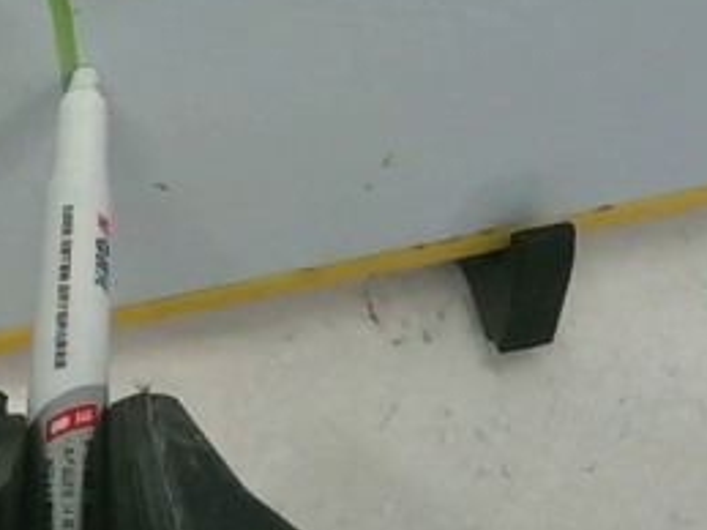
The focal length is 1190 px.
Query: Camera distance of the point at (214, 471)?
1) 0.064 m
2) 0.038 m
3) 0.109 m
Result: 3) 0.109 m
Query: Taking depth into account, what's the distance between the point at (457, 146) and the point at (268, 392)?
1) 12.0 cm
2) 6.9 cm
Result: 2) 6.9 cm
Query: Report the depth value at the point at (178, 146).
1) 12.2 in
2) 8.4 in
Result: 2) 8.4 in
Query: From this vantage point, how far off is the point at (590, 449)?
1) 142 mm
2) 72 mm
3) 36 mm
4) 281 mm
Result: 4) 281 mm
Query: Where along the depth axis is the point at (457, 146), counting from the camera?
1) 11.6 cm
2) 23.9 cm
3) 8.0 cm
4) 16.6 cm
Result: 2) 23.9 cm
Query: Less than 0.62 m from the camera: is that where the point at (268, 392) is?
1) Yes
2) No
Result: 1) Yes
